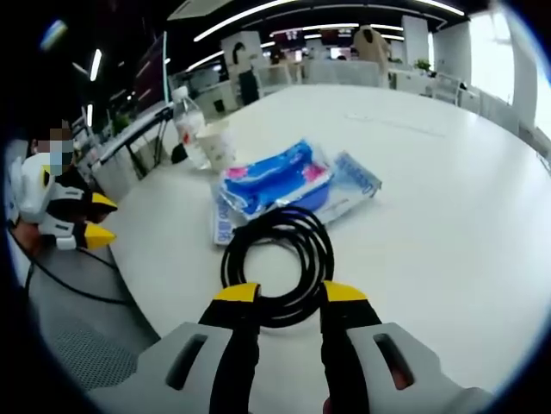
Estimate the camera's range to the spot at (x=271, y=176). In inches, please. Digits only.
8.9
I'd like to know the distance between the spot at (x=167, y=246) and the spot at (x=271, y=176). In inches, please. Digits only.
7.0
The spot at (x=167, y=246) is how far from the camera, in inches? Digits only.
8.6
